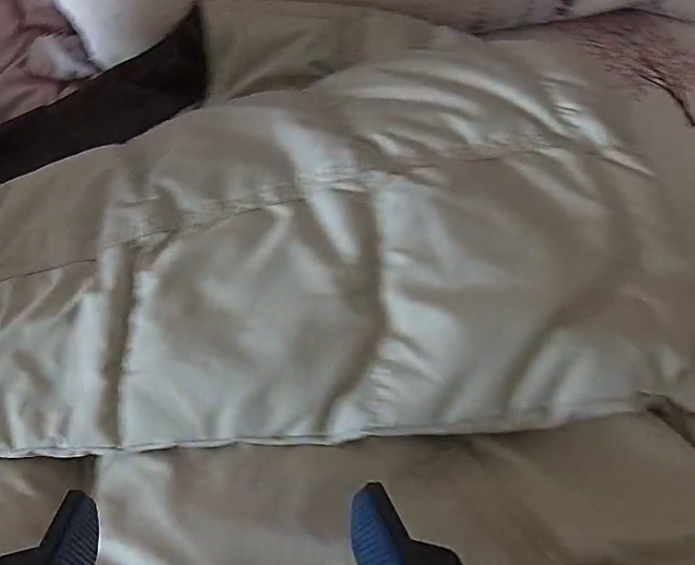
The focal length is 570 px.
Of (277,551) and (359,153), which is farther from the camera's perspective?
(359,153)

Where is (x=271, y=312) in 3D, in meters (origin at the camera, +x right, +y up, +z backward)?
(-0.024, -0.010, -0.182)

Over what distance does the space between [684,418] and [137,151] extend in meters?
0.25

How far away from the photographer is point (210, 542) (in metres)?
0.15

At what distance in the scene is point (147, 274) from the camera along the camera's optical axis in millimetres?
199

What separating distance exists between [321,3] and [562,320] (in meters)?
0.22

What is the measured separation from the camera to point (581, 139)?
20.7cm

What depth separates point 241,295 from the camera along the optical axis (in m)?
0.19

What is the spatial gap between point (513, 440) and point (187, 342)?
4.38 inches

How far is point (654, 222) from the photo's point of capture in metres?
0.19

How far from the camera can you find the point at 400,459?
171mm

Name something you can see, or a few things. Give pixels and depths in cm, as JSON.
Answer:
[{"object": "cream puffer jacket", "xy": [320, 329], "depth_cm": 17.7}]

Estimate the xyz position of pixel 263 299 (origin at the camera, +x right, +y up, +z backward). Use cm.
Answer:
(-2.7, -0.6, -18.4)

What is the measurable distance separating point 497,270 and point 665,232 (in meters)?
0.07

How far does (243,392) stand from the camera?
0.17 meters

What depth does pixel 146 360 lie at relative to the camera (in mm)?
182

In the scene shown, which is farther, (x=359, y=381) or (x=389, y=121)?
(x=389, y=121)

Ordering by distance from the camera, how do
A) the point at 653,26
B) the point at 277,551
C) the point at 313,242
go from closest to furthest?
the point at 277,551 < the point at 313,242 < the point at 653,26
